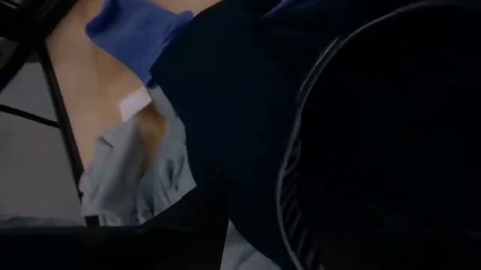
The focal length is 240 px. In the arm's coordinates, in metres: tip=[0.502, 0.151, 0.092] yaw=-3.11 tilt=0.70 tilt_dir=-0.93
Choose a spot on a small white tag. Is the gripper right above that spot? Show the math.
Small white tag: at (137, 100)
Going straight down, the gripper lands at: (279, 178)
Offset right in the image ≈ -0.169 m
Offset up in the image ≈ 0.086 m
Image right, in the arm's axes = (cos(yaw), sin(yaw)) = (cos(-3.11), sin(-3.11)) = (-1.000, -0.032)
Image up, in the arm's axes = (-sin(yaw), cos(yaw)) = (0.032, -1.000)
Move = offset right × image right + offset up × image up = -0.169 × (-1.000, -0.032) + 0.086 × (0.032, -1.000) = (0.172, -0.081) m
Target = tip + move = (0.502, 0.151) + (0.172, -0.081) = (0.674, 0.070) m
Distance to move = √(0.172² + (-0.081)²) = 0.190 m
Lined up (within 0.02 m)? 0.190 ≥ 0.02, so no
